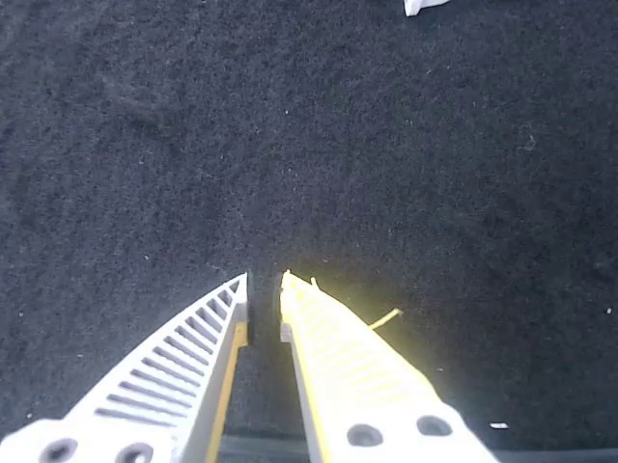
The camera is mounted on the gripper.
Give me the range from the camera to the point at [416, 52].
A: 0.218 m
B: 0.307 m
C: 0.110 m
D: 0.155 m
D
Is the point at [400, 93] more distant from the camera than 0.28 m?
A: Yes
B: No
B
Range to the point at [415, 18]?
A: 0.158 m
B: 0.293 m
A
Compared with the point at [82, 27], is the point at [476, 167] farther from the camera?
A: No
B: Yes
A
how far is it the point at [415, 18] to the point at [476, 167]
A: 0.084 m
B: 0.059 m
B
